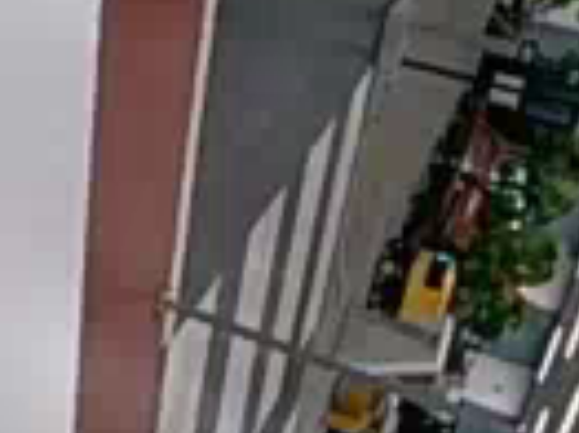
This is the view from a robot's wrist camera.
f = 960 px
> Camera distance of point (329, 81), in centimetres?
555.7 cm
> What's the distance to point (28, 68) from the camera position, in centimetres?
43.5 cm
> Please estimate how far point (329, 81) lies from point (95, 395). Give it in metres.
2.744 m
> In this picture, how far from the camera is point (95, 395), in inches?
133.1 in
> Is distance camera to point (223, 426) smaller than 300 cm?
Nope
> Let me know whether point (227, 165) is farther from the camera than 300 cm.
Yep
